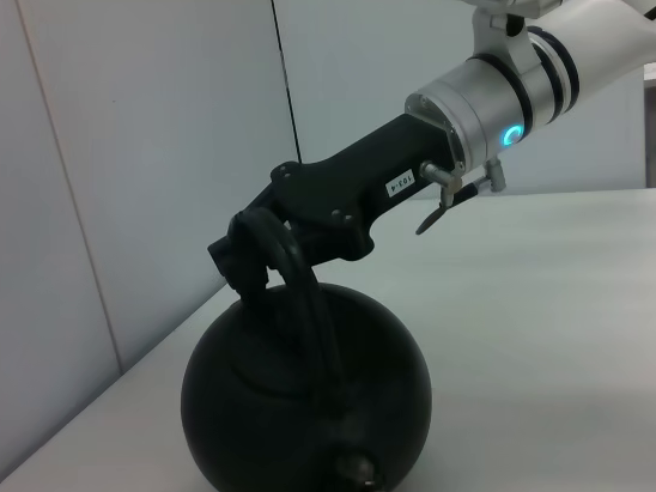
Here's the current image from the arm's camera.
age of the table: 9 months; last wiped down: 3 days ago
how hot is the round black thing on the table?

i can't tell its temperature from a photo.

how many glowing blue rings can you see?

just one

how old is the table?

9 months

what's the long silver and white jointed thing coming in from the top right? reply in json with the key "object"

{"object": "robot arm"}

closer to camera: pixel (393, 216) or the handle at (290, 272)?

The handle at (290, 272).

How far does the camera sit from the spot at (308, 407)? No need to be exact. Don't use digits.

Three hundred forty-five millimetres.

